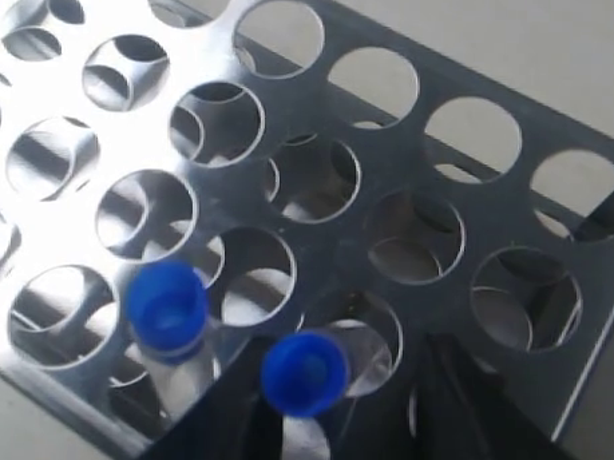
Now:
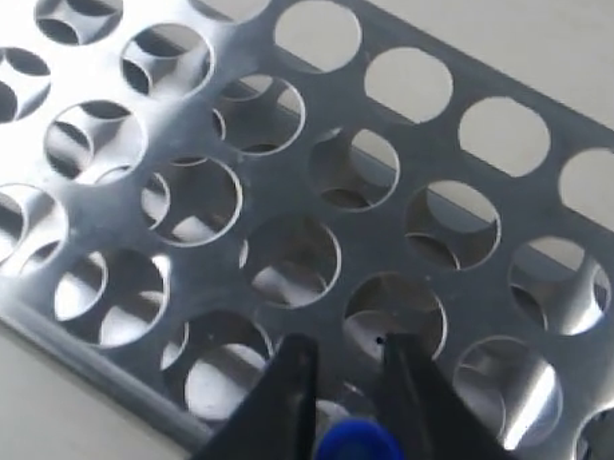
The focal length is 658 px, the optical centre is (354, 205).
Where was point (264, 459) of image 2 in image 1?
on the gripper
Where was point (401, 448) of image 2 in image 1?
on the gripper
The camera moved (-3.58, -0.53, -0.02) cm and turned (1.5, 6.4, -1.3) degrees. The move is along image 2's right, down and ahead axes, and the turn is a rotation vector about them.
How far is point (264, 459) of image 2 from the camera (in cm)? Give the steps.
In image 1: it moves with the camera, so can't triangulate
Depth ≈ 7.7 cm
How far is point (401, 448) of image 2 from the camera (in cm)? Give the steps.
In image 1: it moves with the camera, so can't triangulate
Depth ≈ 9.2 cm
